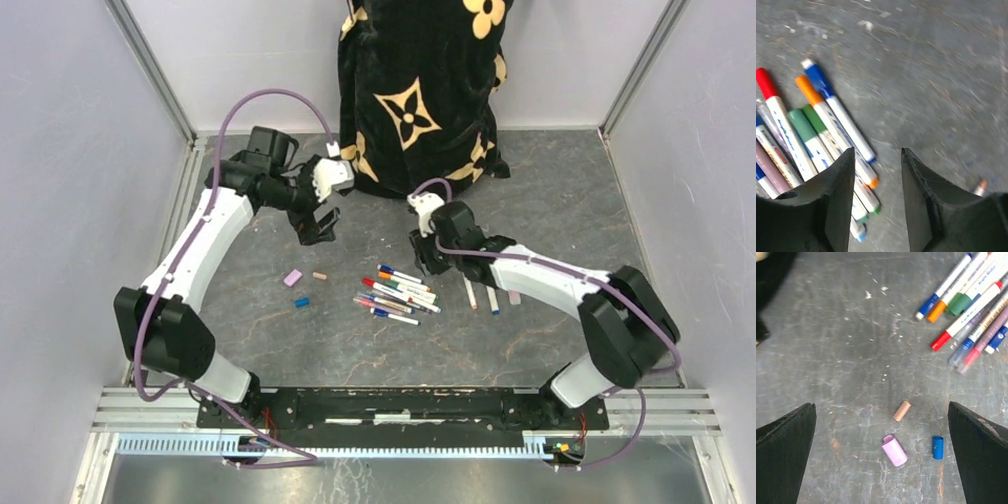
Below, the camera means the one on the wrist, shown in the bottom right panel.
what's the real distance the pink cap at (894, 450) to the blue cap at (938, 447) 6.4 cm
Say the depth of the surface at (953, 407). 13.8 cm
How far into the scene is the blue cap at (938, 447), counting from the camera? 32.8 cm
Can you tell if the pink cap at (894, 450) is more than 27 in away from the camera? no
